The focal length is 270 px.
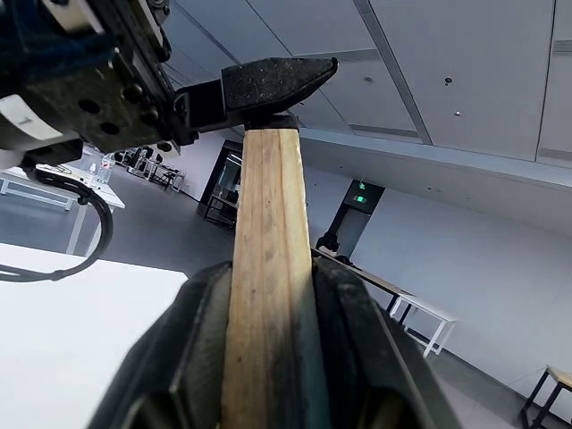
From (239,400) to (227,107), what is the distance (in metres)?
0.122

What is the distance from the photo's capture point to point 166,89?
0.422 ft

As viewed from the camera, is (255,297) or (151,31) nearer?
(255,297)

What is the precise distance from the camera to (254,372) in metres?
0.072

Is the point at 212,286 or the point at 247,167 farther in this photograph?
the point at 247,167

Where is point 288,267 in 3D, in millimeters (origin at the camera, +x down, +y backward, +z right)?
(10, -87, 2)

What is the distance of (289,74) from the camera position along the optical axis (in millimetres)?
129

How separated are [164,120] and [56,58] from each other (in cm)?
4.7

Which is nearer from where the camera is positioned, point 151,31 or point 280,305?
point 280,305

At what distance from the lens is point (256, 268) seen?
87 mm

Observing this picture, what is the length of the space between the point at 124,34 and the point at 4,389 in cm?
39.8

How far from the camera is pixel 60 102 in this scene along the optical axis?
9.1 cm

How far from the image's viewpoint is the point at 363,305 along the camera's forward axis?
0.065 metres

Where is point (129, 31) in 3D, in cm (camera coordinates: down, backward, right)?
(-7.6, -10.1, -5.7)

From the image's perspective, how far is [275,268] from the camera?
0.285ft

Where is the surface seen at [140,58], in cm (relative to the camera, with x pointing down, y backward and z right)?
(-7.0, -10.7, -5.6)

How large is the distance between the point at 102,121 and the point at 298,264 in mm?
94

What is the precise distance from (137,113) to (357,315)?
112mm

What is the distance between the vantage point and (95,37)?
83 mm

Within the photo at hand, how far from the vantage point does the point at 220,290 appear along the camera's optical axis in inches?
3.02
